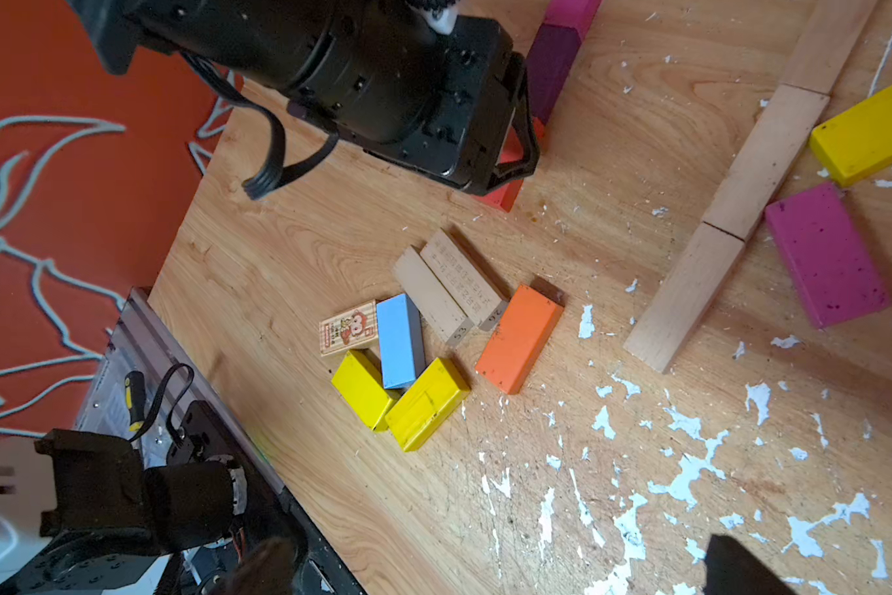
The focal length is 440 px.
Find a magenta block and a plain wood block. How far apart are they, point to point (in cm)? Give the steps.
Magenta block: at (824, 254), depth ≈ 20.6 cm
Plain wood block: at (667, 323), depth ≈ 23.4 cm
Difference in the image plane ≈ 7.0 cm
Depth difference = 23.4 − 20.6 = 2.8 cm
Straight-line distance = √(difference in the image plane² + depth difference²) = √(7.0² + 2.8²) = 7.5 cm
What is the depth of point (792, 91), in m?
0.226
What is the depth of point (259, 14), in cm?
13.7
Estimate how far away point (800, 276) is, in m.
0.210
